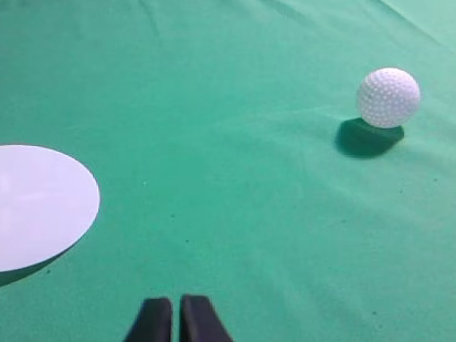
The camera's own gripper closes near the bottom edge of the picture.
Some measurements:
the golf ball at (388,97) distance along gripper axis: 25.1 centimetres
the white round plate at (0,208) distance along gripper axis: 21.2 centimetres
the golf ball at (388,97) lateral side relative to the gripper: Right
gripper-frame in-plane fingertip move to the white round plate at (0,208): 10.8 centimetres left, 5.7 centimetres down
